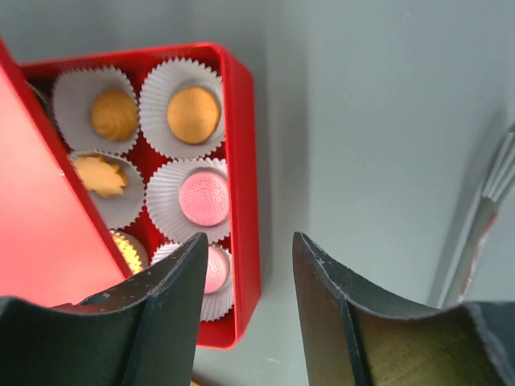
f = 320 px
Suppose the lid and the round orange cookie at pixel (194, 108) swapped positions. From the camera's view, which side of the round orange cookie at pixel (194, 108) would the lid sit on, right or left?
a. right
b. left
a. right
Sliding the lid straight sideways in the image until it meets the round orange cookie at pixel (194, 108), which direction would it travel: left or right?
a. right
b. left
a. right
Were both items moved onto the same ray from the camera without changing their distances, which would be the occluded one, the round orange cookie at pixel (194, 108) or the lid?
a. the round orange cookie
b. the lid
a. the round orange cookie
